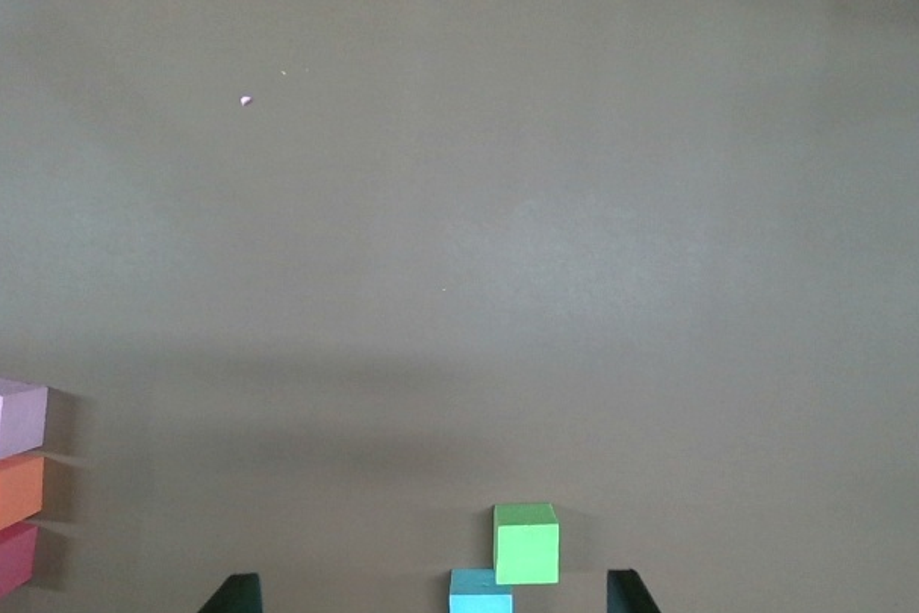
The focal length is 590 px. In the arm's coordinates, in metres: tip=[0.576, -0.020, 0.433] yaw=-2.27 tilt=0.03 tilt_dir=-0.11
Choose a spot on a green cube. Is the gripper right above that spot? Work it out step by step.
Green cube: pixel (526, 528)
Where the gripper would land: (467, 385)
Error right in the image ≈ 0.055 m
Error up in the image ≈ -0.131 m
Image right, in the arm's axes = (cos(yaw), sin(yaw)) = (cos(-2.27), sin(-2.27)) = (-0.644, -0.765)
Image up, in the arm's axes = (-sin(yaw), cos(yaw)) = (0.765, -0.644)
Move = error right * image right + error up * image up = 0.055 * (-0.644, -0.765) + (-0.131) * (0.765, -0.644) = (-0.136, 0.042) m
Target = tip + move = (0.576, -0.020) + (-0.136, 0.042) = (0.440, 0.022) m
Length of the move = sqrt((-0.136)^2 + 0.042^2) = 0.142 m
Lined up (within 0.02 m)? 0.142 >= 0.02, so no
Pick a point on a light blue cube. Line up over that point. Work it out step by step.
Light blue cube: pixel (482, 604)
Where the gripper would land: (467, 385)
Error right in the image ≈ 0.013 m
Error up in the image ≈ -0.208 m
Image right, in the arm's axes = (cos(yaw), sin(yaw)) = (cos(-2.27), sin(-2.27)) = (-0.644, -0.765)
Image up, in the arm's axes = (-sin(yaw), cos(yaw)) = (0.765, -0.644)
Move = error right * image right + error up * image up = 0.013 * (-0.644, -0.765) + (-0.208) * (0.765, -0.644) = (-0.167, 0.124) m
Target = tip + move = (0.576, -0.020) + (-0.167, 0.124) = (0.409, 0.104) m
Length of the move = sqrt((-0.167)^2 + 0.124^2) = 0.208 m
Lined up to begin with (within 0.02 m)? 0.208 >= 0.02, so no
